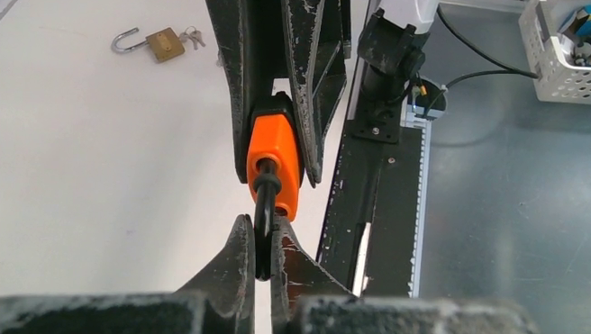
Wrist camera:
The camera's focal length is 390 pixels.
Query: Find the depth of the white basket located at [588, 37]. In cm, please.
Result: About 67.0 cm.
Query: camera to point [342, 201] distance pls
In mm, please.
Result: About 550 mm.
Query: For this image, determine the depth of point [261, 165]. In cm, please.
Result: About 15.4 cm.
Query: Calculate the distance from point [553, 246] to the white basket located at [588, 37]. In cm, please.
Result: About 37.7 cm.
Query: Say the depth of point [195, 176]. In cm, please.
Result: About 56.6 cm.
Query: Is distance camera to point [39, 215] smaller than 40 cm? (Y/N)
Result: N.
